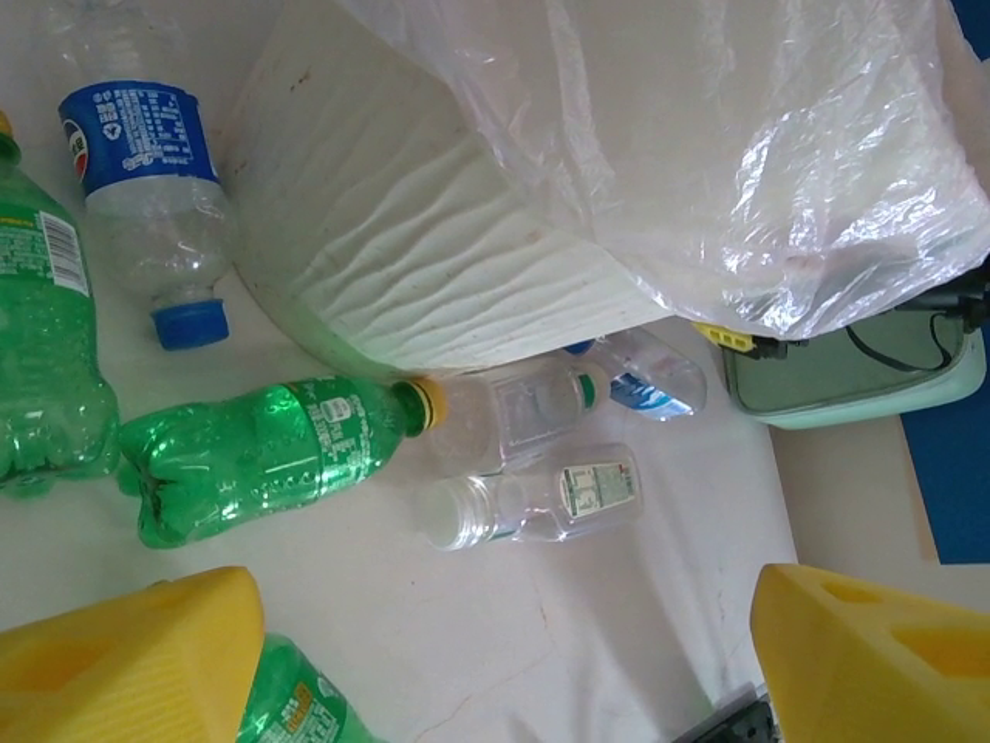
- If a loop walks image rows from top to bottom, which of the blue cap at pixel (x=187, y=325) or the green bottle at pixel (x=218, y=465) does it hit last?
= the green bottle
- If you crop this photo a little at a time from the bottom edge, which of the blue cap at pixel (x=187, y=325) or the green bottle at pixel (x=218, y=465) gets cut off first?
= the green bottle
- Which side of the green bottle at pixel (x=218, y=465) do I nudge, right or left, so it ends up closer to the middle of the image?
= left
